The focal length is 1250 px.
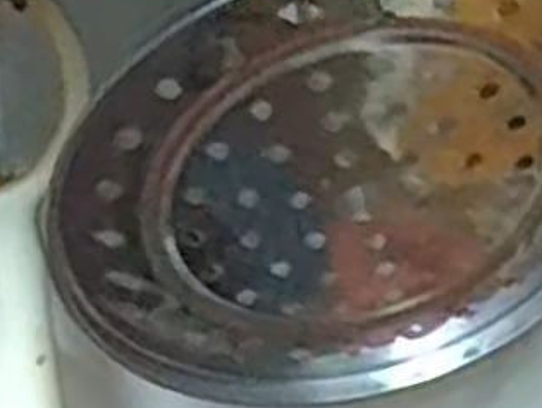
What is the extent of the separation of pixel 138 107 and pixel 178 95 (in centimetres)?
1.1

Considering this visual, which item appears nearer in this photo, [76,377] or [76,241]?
[76,241]

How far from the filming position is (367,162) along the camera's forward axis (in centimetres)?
37.7

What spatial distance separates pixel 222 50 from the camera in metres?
0.333

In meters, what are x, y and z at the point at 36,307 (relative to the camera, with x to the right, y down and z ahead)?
(-0.068, 0.030, 0.365)

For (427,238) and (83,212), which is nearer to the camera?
(83,212)

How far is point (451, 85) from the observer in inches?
14.34

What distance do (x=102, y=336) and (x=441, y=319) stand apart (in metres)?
0.119

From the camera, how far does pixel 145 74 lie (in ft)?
1.089

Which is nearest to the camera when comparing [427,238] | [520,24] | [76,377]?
[520,24]

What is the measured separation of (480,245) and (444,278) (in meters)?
0.018

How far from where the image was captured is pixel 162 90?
338mm

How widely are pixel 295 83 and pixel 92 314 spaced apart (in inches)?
4.12

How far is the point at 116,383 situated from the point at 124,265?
9.8 centimetres

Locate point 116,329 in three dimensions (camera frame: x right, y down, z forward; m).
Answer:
(-0.050, 0.041, 0.406)

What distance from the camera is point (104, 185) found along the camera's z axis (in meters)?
0.361

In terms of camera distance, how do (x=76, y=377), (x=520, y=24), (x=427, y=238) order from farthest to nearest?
(x=76, y=377) > (x=427, y=238) > (x=520, y=24)

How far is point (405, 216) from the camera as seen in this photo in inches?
15.70

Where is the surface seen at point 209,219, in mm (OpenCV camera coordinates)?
(-19, 5, 381)

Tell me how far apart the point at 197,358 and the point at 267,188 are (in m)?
0.083

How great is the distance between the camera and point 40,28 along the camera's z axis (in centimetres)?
35.2

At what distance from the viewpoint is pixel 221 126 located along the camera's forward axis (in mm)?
355
